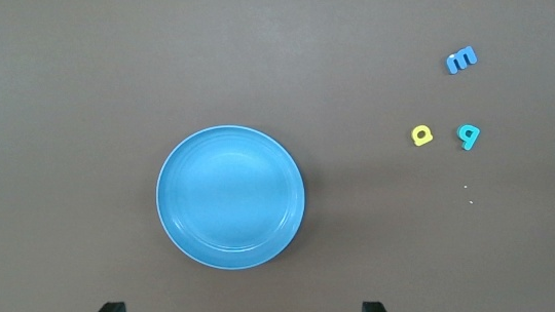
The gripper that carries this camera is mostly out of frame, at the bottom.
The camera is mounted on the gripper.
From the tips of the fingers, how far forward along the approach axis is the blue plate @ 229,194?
38.2 cm.
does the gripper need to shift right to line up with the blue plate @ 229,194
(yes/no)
No.
